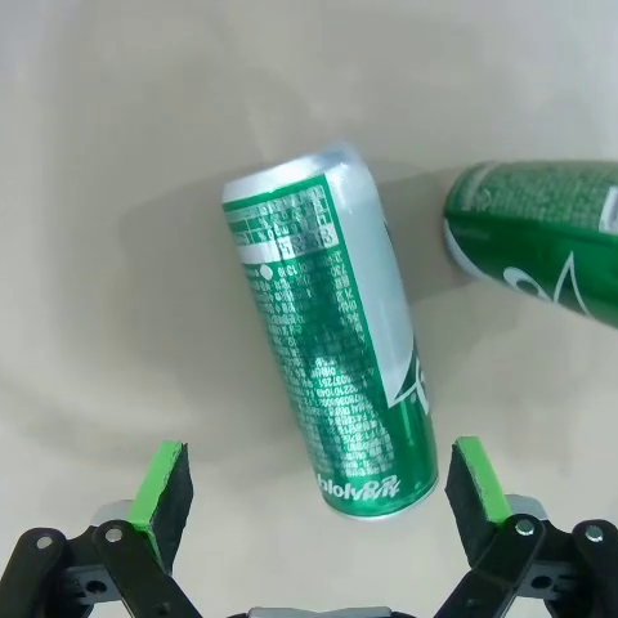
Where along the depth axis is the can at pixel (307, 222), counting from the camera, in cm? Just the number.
13.3
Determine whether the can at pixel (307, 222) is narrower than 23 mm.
No
